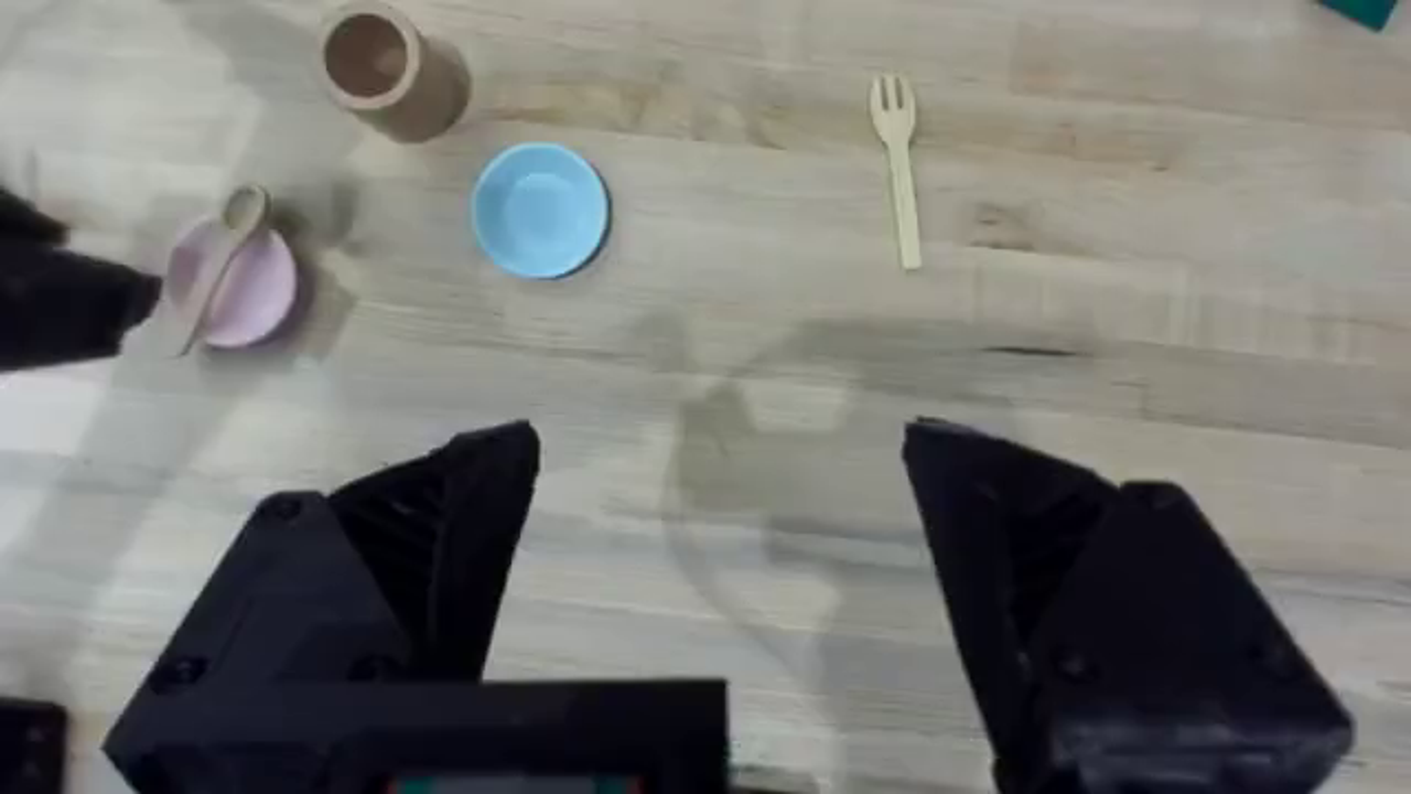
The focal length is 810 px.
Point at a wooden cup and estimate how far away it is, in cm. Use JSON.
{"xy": [386, 69], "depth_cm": 46.1}
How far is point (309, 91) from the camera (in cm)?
47.9
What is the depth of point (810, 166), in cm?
48.0
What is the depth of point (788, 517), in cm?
48.5
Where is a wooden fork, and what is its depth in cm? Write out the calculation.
Location: (898, 159)
Edge pixels: (891, 73), (897, 254)
Apparent size = √((897 - 891)² + (254 - 73)²) = 181 px
True size ≈ 10.7 cm
Depth = focal length · true size / apparent size = 810 · 10.7 / 181 = 47.9 cm
